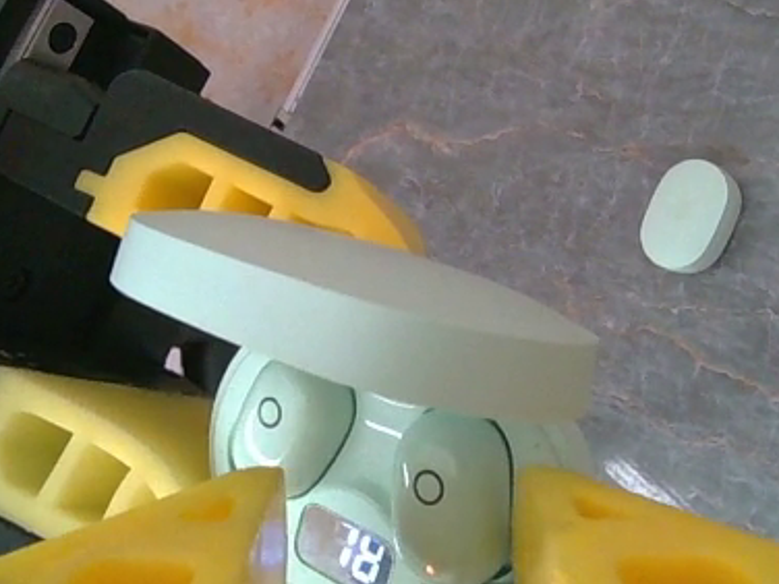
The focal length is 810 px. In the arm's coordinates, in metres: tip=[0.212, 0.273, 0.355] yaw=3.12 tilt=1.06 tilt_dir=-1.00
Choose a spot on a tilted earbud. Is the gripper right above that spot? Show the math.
Tilted earbud: pixel (446, 506)
Spot straight below the gripper: (416, 504)
Offset right in the picture ~ 0.003 m
Offset up in the picture ~ 0.000 m
Picture right, in the arm's axes = (cos(yaw), sin(yaw)) = (cos(3.12), sin(3.12)) = (-1.000, 0.022)
Picture up, in the arm's axes = (-sin(yaw), cos(yaw)) = (-0.022, -1.000)
Move = offset right * picture right + offset up * picture up = 0.003 * (-1.000, 0.022) + 0.000 * (-0.022, -1.000) = (-0.003, 0.000) m
New position = tip + move = (0.212, 0.273) + (-0.003, 0.000) = (0.209, 0.273) m
Distance to move = sqrt((-0.003)**2 + 0.000**2) = 0.003 m
Lined up (within 0.02 m)? 0.003 < 0.02, so yes
